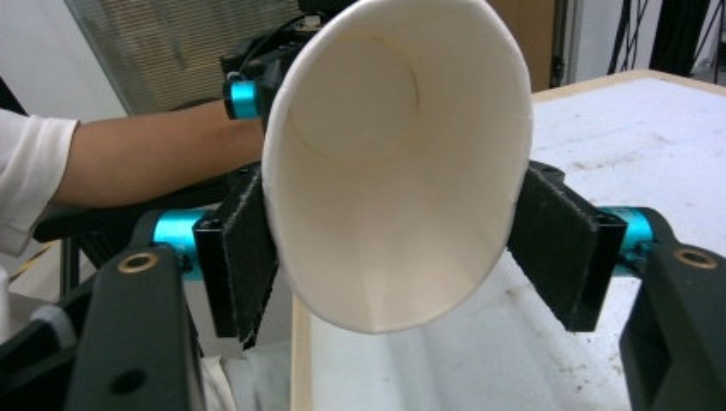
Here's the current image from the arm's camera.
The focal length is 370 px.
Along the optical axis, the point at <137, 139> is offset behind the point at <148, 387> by 32.3cm.
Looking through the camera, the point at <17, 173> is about 34.2cm away.
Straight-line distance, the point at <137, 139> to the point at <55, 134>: 7.3cm.
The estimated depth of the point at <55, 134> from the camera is 35.6cm.
